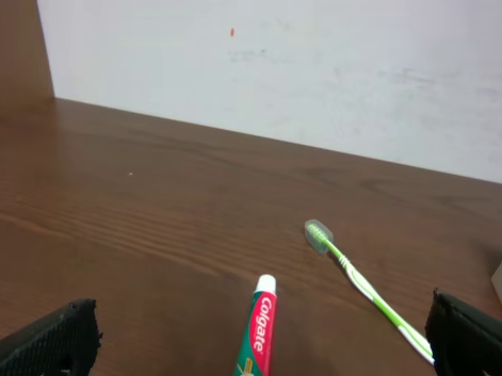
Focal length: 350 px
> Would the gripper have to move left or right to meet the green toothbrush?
right
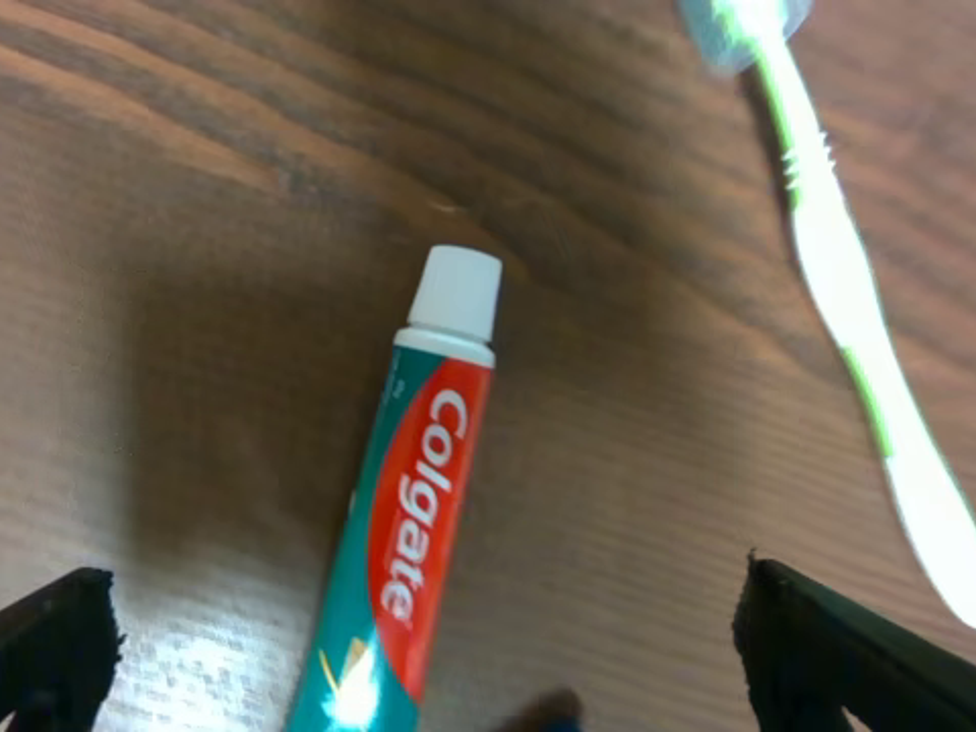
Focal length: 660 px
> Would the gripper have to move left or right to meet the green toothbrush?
right
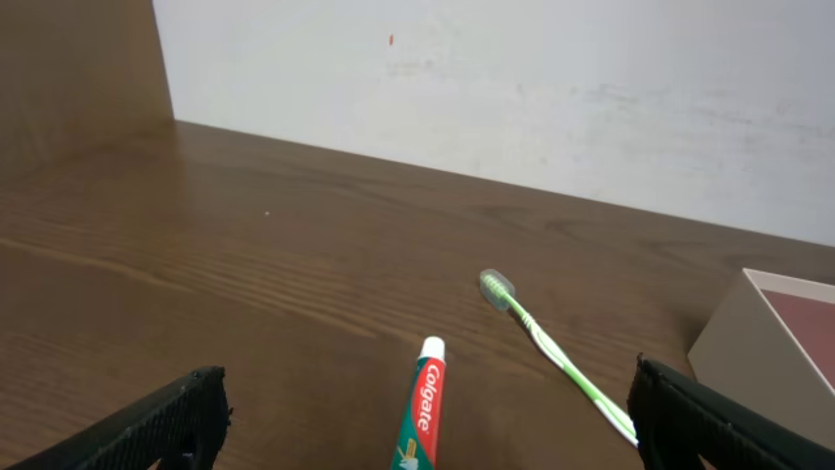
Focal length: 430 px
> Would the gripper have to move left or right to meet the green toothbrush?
right
